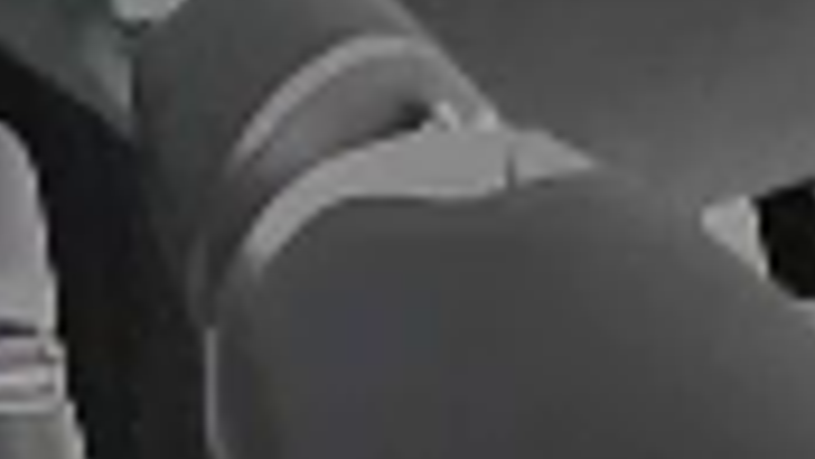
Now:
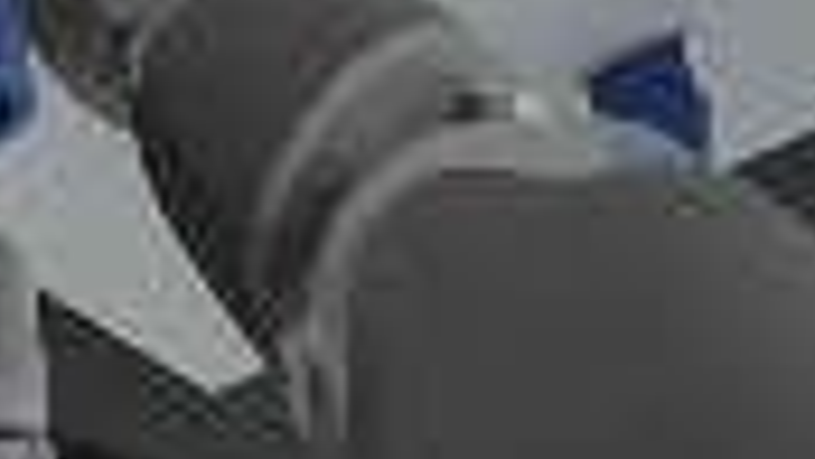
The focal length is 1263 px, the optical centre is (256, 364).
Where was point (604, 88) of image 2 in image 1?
out of view
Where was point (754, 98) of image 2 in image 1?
out of view
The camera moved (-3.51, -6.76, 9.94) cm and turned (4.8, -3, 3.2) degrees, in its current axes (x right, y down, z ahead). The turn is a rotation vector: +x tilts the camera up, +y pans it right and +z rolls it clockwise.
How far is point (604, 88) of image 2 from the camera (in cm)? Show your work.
Match in image 1: out of view, so can't triangulate
Depth ≈ 20.6 cm
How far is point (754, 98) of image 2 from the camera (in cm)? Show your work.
Match in image 1: out of view, so can't triangulate
Depth ≈ 23.1 cm
